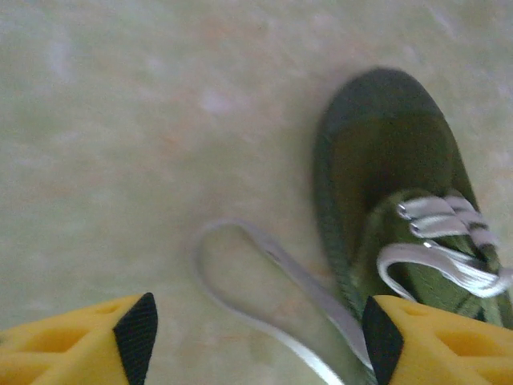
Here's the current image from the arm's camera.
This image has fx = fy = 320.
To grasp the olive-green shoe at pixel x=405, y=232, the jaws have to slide right.
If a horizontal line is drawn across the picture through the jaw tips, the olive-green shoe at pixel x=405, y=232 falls above it.
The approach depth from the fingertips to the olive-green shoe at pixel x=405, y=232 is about 6 cm.
